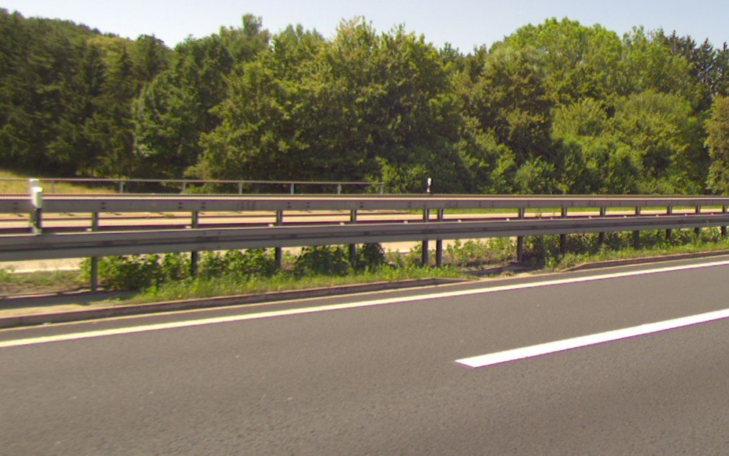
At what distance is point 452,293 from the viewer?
35.8 ft

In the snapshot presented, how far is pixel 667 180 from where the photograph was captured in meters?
44.6

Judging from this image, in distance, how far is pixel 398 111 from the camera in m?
36.3

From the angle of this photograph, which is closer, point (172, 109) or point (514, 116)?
point (514, 116)

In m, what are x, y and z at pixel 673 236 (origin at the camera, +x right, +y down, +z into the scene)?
(7.74, 0.22, 17.44)

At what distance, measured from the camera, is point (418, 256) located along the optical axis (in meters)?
14.0

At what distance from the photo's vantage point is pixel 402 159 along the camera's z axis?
3512 cm

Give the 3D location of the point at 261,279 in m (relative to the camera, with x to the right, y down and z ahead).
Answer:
(-1.46, 0.71, 11.12)

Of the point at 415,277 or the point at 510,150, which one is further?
the point at 510,150

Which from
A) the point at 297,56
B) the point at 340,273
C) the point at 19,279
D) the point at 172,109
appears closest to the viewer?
the point at 19,279

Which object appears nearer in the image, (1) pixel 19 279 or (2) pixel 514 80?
(1) pixel 19 279

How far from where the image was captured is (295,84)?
112 ft

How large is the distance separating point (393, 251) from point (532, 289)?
435 centimetres

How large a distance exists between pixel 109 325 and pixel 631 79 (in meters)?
72.6

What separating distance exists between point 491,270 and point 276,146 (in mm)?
21066

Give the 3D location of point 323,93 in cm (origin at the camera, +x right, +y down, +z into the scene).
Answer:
(-187, -614, 3485)

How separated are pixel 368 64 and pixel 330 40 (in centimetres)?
282

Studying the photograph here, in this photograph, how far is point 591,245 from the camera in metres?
15.9

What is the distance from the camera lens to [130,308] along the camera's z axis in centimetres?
982

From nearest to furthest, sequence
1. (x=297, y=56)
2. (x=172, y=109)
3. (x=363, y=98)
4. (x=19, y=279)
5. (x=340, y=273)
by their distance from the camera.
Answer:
(x=19, y=279)
(x=340, y=273)
(x=363, y=98)
(x=297, y=56)
(x=172, y=109)

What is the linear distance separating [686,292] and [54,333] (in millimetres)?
8368

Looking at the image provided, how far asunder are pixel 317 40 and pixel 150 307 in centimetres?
2802

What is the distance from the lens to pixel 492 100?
39358 mm
